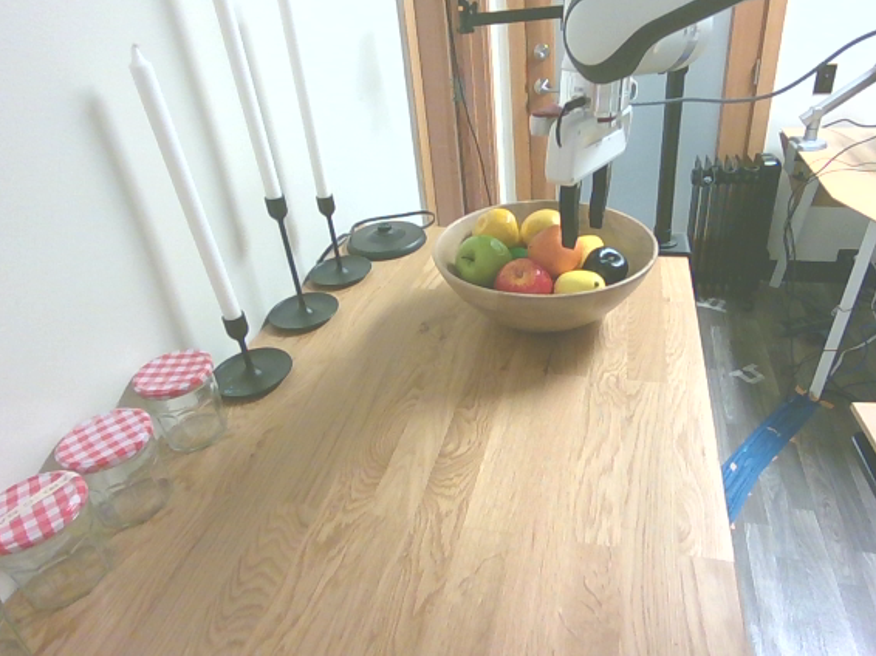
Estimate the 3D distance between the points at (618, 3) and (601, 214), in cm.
34.4
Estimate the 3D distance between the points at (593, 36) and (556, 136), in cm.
13.6
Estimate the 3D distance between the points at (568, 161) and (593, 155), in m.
0.07
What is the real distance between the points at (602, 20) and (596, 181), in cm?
29.8
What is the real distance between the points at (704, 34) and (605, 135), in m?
0.18
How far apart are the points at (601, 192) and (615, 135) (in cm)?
8.2
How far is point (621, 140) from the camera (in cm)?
84.5
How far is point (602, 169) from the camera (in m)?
0.84
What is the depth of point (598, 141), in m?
0.77
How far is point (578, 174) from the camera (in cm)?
73.9
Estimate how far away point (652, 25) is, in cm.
55.9
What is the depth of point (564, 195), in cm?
77.9
